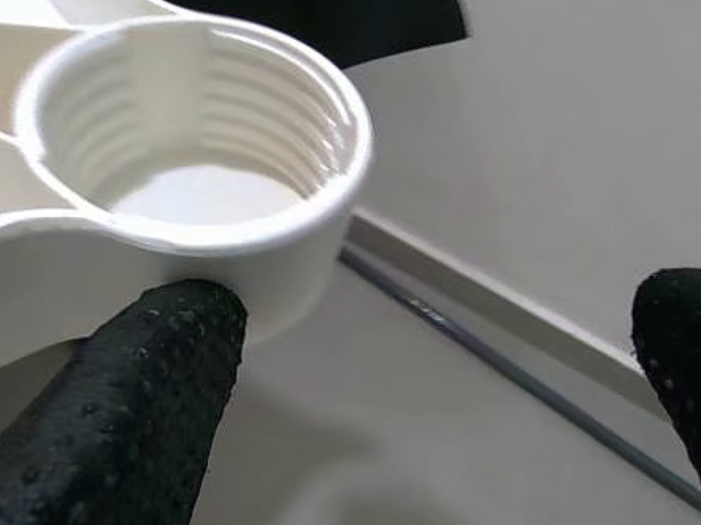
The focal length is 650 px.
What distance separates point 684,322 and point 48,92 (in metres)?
0.10

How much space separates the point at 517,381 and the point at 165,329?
2.805ft

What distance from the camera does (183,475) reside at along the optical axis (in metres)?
0.07

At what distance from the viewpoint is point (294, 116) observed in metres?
0.13

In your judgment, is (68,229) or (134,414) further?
(68,229)

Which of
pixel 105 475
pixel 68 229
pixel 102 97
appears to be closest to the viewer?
pixel 105 475

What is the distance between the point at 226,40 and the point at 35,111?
4.2 cm

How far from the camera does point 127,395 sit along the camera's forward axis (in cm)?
6.9

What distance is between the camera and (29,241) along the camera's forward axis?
0.294 feet

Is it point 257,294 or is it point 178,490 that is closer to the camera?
point 178,490

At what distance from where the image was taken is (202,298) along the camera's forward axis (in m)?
0.09

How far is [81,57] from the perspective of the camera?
0.12 meters

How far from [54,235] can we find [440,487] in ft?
2.58

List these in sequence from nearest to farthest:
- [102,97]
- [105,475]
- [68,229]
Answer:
1. [105,475]
2. [68,229]
3. [102,97]

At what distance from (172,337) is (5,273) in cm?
2.9

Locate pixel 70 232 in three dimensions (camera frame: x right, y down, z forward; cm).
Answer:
(-3.8, -0.4, 9.1)

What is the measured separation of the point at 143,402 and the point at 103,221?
31 millimetres

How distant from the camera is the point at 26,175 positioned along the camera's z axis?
99mm

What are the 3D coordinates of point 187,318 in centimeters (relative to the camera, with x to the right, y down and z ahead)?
(-2.1, 0.7, 8.5)

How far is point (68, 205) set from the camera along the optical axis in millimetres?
93

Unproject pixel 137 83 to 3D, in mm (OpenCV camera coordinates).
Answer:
(-42, -36, 131)

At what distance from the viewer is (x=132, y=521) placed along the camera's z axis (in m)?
0.06

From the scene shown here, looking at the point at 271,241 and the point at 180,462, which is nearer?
the point at 180,462
